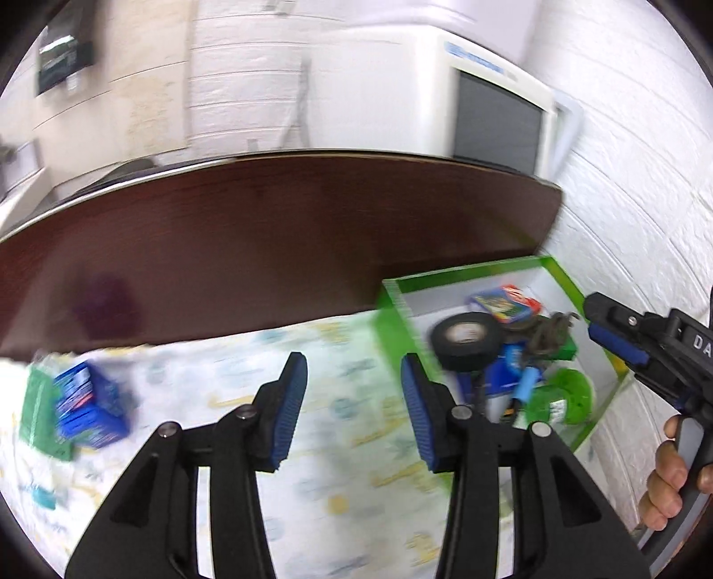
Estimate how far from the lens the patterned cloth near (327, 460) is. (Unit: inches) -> That's 8.1 in.
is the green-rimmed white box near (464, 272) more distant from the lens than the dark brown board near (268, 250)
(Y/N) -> Y
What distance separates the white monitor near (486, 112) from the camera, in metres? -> Maybe 0.216 m.
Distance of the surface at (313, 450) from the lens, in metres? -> The surface at (313, 450) sits about 0.209 m away.
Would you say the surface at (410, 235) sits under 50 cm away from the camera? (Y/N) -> Y
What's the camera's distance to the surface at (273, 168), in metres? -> About 0.143 m from the camera.
